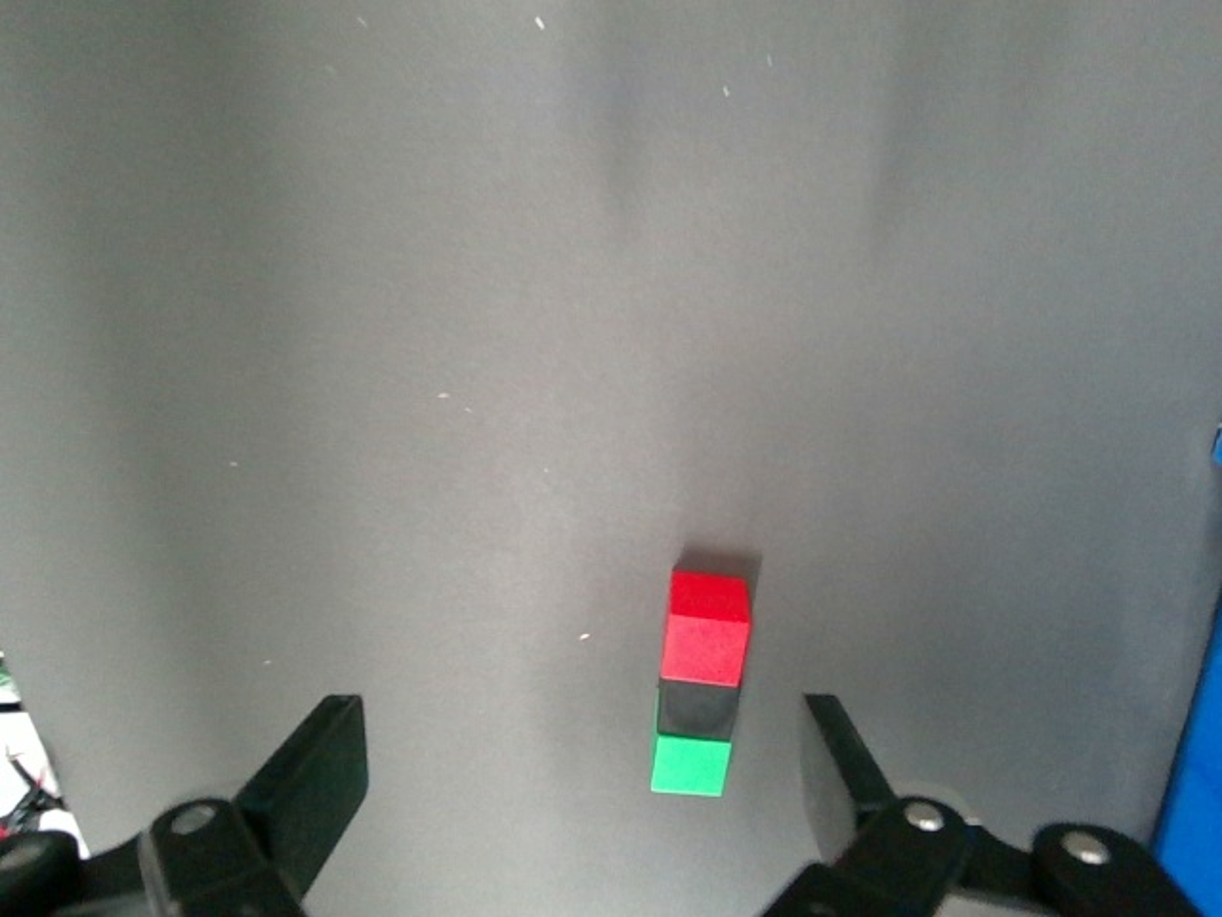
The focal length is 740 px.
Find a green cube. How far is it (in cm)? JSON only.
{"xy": [690, 765], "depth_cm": 34.4}
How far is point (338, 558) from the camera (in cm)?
35.1
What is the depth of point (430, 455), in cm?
32.7
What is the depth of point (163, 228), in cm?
29.5
